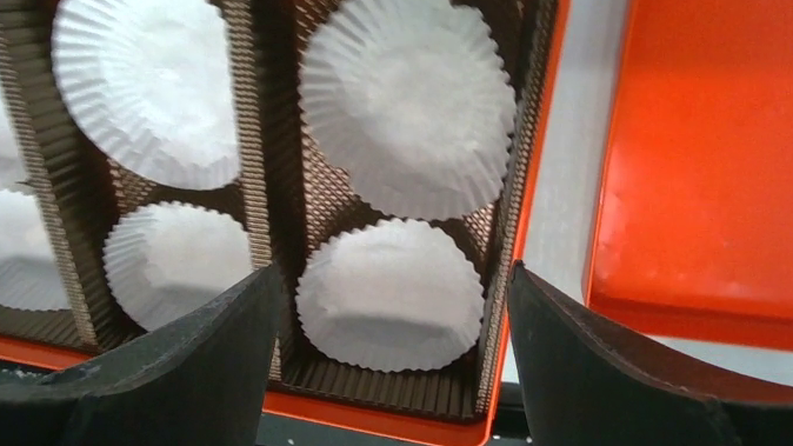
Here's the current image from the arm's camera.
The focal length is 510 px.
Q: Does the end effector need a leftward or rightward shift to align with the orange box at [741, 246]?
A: Right.
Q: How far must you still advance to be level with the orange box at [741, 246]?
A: Roughly 4.8 centimeters.
